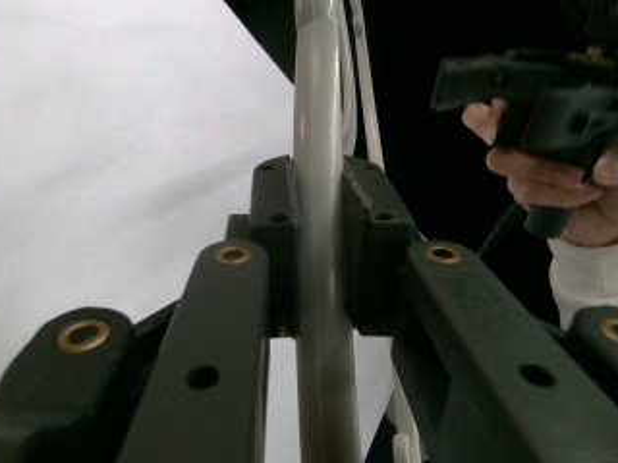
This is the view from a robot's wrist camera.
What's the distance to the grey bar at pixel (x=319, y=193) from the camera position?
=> 4.1 in.
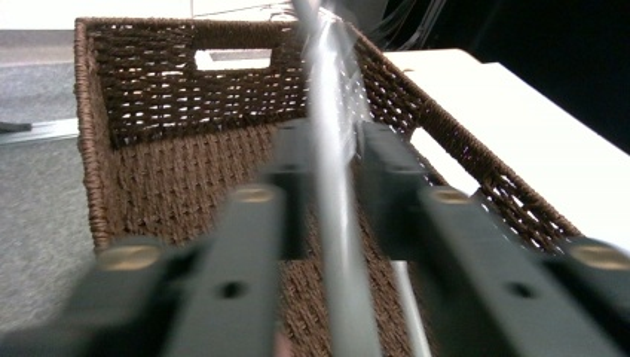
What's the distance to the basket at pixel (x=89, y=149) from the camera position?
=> 6.3 in.
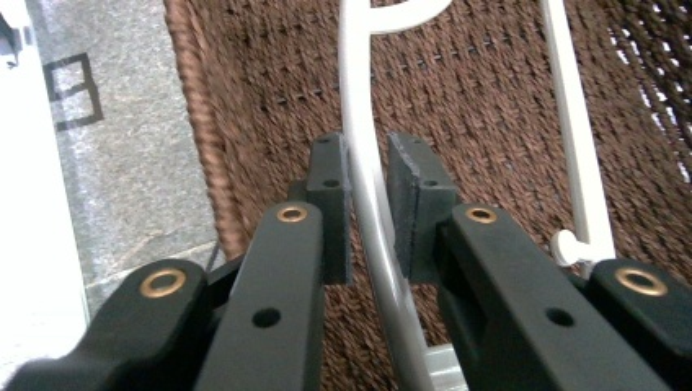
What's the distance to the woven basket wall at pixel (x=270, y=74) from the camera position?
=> 8.8 in.
